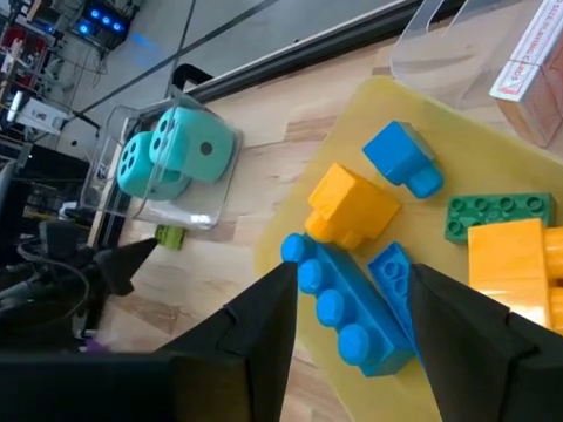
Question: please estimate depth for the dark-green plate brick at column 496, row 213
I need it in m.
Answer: 0.231 m

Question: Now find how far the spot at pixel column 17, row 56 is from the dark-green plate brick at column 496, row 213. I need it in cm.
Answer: 584.9 cm

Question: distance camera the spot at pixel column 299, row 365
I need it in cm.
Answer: 34.8 cm

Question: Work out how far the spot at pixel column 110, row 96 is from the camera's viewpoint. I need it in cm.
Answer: 442.8 cm

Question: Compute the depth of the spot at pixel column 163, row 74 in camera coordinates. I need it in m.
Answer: 3.471 m

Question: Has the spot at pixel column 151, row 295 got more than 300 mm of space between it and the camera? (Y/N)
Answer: Y

